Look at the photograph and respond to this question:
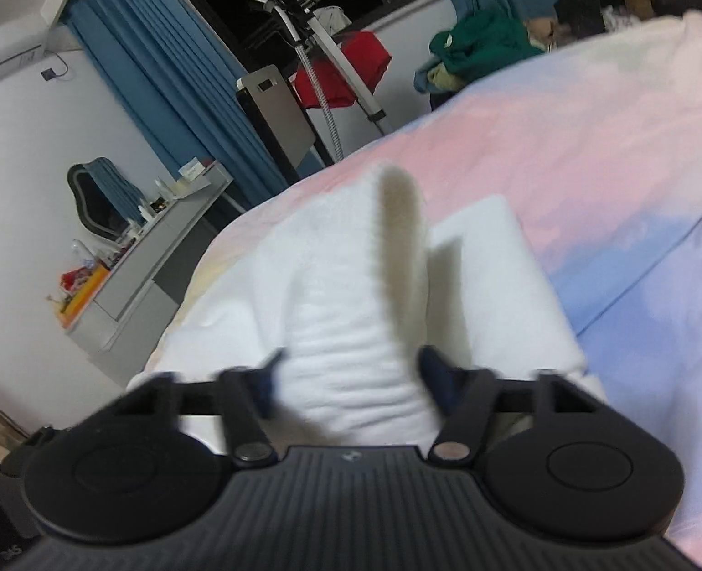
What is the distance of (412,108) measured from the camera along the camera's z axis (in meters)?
1.608

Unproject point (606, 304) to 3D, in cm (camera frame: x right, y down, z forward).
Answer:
(15.2, 1.2, 16.0)

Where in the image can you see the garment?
(348, 336)

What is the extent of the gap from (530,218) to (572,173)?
6.6 centimetres

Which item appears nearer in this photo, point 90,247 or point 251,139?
point 90,247

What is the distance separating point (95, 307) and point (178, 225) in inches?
24.27

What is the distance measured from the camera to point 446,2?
1.189m

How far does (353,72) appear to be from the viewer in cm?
99.0

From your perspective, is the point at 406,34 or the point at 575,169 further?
the point at 406,34

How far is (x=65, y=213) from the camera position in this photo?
4.378ft

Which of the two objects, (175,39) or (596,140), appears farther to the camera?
(175,39)

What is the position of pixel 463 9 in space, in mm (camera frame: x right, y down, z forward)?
(538, -1317, 1150)

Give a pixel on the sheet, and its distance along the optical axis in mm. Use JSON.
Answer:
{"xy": [575, 150], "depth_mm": 253}

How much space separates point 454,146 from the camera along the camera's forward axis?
0.385 meters

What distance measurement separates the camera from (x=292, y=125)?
3.724 feet

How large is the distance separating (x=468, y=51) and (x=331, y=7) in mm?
1353

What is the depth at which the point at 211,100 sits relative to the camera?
5.511 ft

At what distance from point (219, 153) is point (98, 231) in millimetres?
903

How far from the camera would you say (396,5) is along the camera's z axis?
1.281m
